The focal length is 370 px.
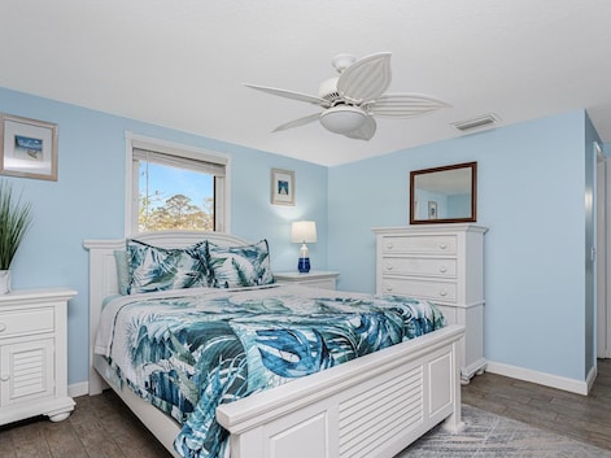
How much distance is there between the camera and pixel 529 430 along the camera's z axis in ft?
7.59

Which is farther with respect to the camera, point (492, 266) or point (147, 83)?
point (492, 266)

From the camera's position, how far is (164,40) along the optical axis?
200cm

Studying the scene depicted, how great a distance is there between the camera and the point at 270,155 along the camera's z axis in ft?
14.3

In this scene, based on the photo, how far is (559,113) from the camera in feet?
10.2

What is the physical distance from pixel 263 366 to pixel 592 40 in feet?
7.73

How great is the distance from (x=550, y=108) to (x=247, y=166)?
286 cm

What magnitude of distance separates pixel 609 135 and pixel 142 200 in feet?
14.9

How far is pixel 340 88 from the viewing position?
5.35 ft

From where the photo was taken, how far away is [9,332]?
223 centimetres

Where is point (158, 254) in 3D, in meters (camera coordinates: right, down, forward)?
(-1.18, 0.21, 2.94)

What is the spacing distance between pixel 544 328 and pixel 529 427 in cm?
110

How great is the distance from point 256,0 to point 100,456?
2469mm

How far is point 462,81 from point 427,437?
2273 mm

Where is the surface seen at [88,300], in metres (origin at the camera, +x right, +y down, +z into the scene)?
(-1.71, 0.56, 2.87)

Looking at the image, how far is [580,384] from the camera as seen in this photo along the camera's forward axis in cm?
293

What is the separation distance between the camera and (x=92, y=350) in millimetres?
2860

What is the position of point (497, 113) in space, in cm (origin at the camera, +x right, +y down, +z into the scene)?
(160, -97, 312)

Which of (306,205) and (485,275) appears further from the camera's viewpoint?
(306,205)

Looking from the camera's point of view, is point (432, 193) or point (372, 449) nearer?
point (372, 449)

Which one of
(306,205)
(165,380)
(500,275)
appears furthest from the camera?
(306,205)

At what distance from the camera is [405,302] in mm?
2333

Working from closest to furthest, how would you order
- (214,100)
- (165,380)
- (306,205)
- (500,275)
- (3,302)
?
(165,380) < (3,302) < (214,100) < (500,275) < (306,205)
